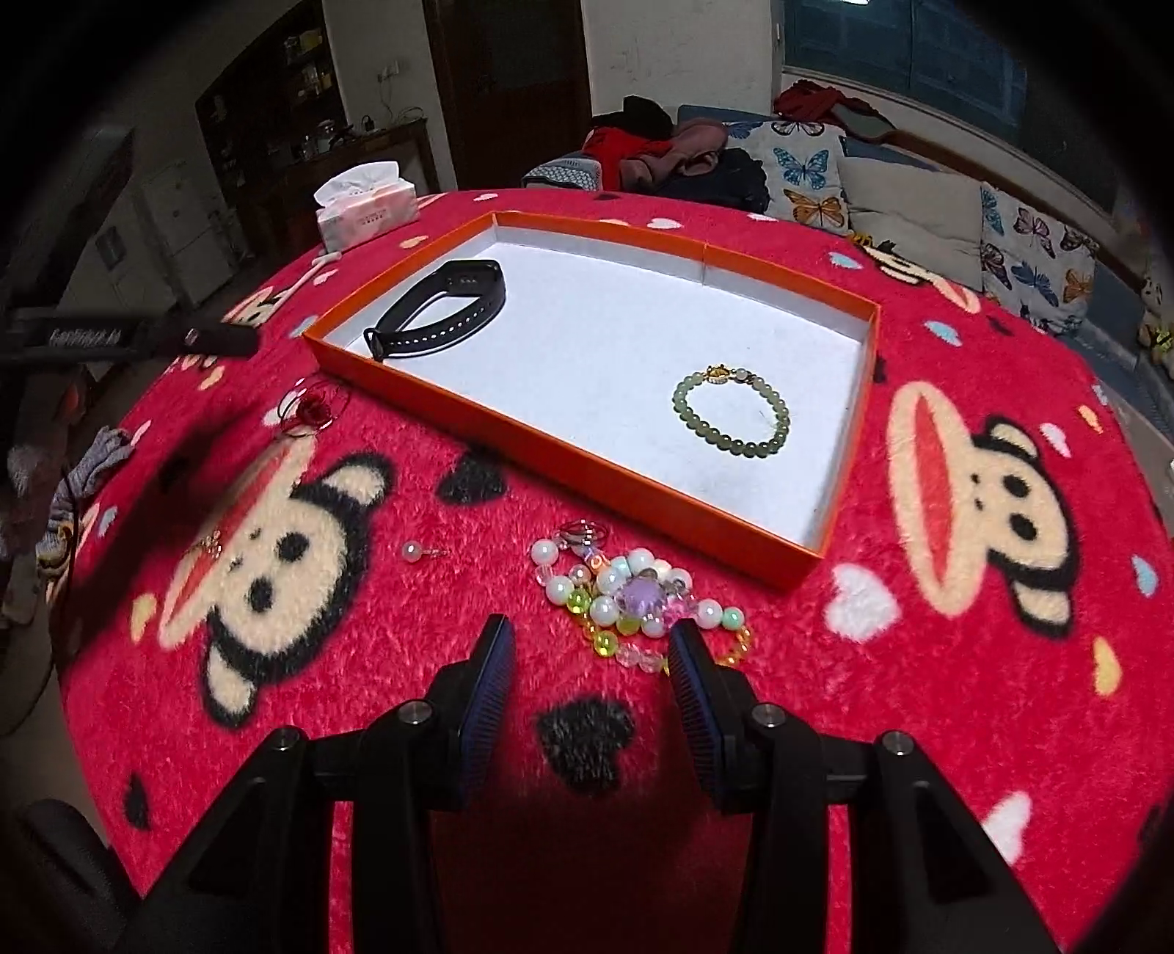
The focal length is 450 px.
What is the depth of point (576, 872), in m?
0.098
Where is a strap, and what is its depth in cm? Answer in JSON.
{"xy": [478, 279], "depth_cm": 26.3}
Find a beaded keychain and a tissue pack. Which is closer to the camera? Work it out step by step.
Beaded keychain: at (637, 591), depth ≈ 14.0 cm
Tissue pack: at (368, 200), depth ≈ 38.0 cm
Comparison: 14.0 < 38.0
Answer: beaded keychain
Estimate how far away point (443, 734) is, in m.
0.070
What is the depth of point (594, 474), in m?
0.158
